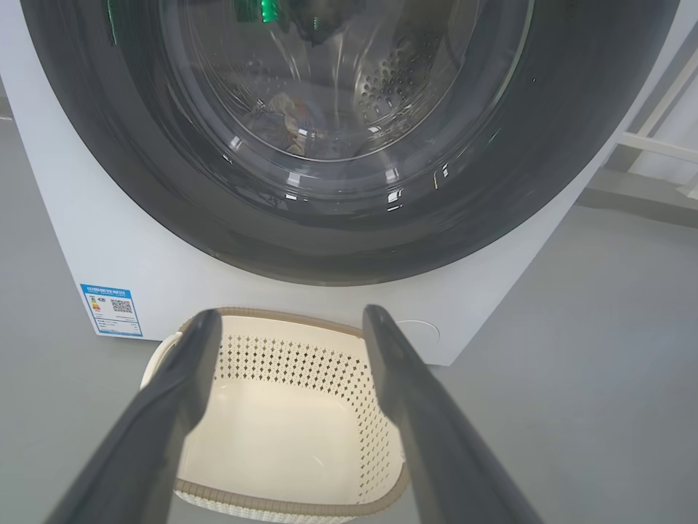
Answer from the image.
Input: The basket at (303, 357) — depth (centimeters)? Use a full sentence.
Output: Looking through the camera, the basket at (303, 357) is about 51.8 cm away.
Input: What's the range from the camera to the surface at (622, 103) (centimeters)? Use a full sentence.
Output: The depth of the surface at (622, 103) is 30.3 cm.
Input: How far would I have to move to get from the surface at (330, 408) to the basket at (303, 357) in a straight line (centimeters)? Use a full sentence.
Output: As the crow flies, the surface at (330, 408) to the basket at (303, 357) is 9.7 cm.
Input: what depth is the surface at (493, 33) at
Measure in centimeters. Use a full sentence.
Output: The distance between the camera and the surface at (493, 33) comes out to 31.0 cm.
